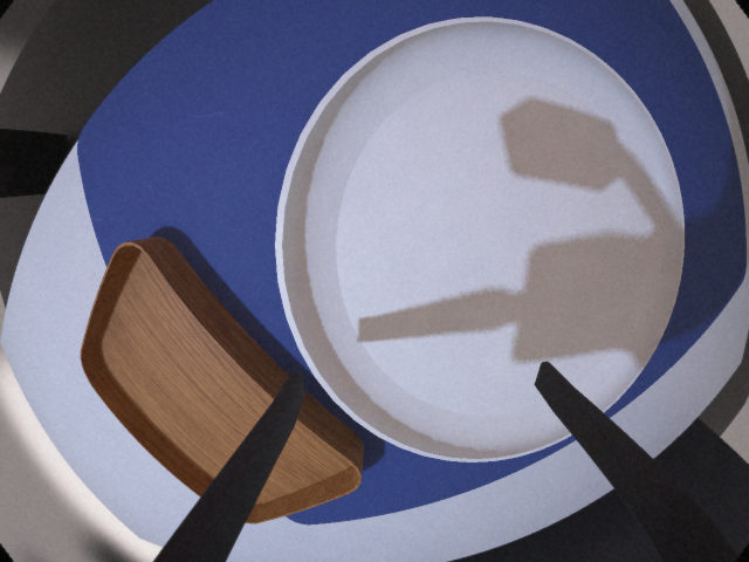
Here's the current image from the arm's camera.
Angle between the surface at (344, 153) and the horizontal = 22 degrees
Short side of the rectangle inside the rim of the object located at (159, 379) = 152 millimeters
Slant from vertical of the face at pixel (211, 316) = 0 degrees
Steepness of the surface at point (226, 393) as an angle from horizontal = 0 degrees
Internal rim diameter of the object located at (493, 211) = 227 millimeters
